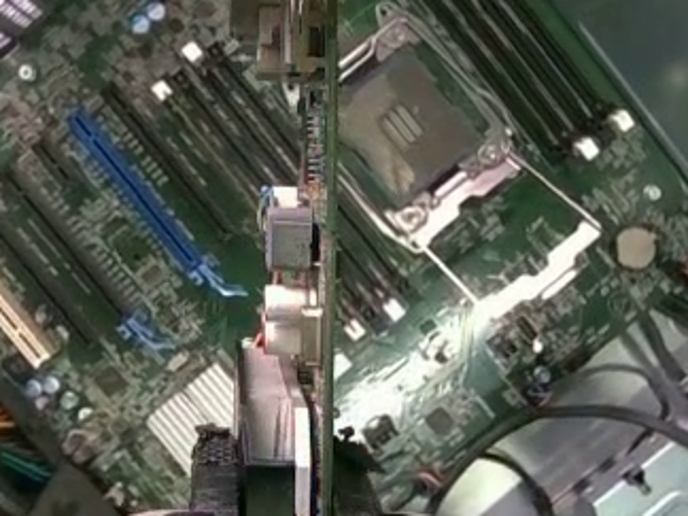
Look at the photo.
| lens-to-point (202, 185) distance | 38.4 cm. |
| point (149, 264) camera depth | 38.6 cm. |
| point (13, 249) ↔ point (531, 30) distance | 26.2 cm. |
| distance camera to point (230, 245) | 38.9 cm. |
| 3D dist point (463, 472) to point (230, 245) | 15.3 cm. |
